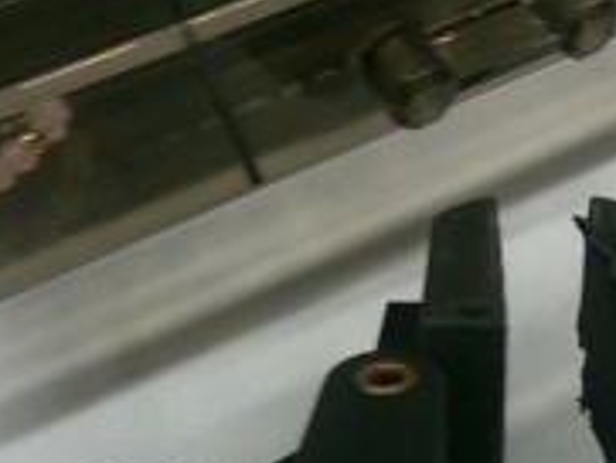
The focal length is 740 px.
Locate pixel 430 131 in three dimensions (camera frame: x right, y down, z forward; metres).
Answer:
(0.034, -0.028, 0.201)

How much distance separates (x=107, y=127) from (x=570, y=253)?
0.356 feet

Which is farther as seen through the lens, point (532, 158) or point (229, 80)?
point (532, 158)

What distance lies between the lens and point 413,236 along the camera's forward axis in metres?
0.182

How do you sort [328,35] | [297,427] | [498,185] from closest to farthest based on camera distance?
[328,35] < [297,427] < [498,185]

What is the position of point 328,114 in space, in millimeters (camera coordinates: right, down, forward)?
(3, -16, 105)

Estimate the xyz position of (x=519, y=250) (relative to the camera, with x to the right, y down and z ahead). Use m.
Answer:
(0.050, 0.004, 0.171)

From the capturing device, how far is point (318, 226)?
19.2cm

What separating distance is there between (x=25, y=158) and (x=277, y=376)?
8.1 cm

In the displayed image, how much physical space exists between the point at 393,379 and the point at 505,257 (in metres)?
0.106

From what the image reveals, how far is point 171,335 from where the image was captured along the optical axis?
0.184 m

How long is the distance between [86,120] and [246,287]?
8.8cm

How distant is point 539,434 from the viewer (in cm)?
14.5

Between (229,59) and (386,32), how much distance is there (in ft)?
0.067

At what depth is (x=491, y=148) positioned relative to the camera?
19.2 cm

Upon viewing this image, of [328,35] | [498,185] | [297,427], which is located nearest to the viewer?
[328,35]

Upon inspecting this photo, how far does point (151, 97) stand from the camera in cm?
10.2

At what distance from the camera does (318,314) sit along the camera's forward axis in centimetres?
17.6

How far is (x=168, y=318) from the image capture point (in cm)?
18.7

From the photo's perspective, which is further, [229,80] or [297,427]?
[297,427]

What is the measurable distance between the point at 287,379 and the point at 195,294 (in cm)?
3.5

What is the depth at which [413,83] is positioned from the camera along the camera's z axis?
0.092m
